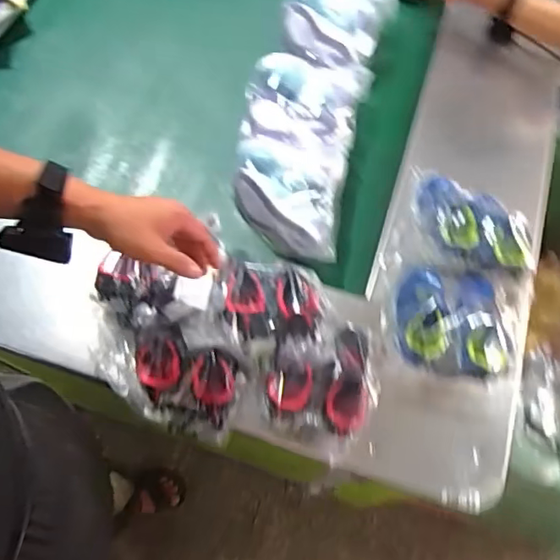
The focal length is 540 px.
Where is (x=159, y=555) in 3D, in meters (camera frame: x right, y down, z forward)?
(-0.294, 0.672, 1.325)

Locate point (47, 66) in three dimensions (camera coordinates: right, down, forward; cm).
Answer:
(-43.8, -40.3, 102.6)

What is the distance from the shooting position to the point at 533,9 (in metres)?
1.00

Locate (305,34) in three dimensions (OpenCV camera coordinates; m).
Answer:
(0.050, -0.476, 1.053)

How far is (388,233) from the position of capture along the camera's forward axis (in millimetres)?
882

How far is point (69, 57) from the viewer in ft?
3.46

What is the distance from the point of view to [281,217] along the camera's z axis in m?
0.85

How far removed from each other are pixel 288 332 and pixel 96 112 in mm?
632

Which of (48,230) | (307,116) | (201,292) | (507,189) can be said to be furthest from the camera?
(507,189)

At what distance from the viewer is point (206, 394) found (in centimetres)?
70.6

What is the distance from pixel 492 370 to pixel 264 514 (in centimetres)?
83.6

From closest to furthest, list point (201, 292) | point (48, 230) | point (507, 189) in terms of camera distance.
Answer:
point (48, 230)
point (201, 292)
point (507, 189)

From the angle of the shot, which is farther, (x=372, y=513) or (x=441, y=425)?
(x=372, y=513)

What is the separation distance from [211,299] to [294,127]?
37.7 cm

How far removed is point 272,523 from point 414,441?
731mm

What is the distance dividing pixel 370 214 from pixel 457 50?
0.42m

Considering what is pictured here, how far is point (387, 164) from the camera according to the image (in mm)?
1071

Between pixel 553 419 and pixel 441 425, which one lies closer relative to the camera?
pixel 441 425

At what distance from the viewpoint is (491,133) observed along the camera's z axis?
1290 mm

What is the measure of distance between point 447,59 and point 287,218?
620 millimetres

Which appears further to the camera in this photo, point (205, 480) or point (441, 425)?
point (205, 480)

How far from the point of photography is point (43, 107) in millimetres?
1030

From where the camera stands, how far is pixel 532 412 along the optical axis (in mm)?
1262
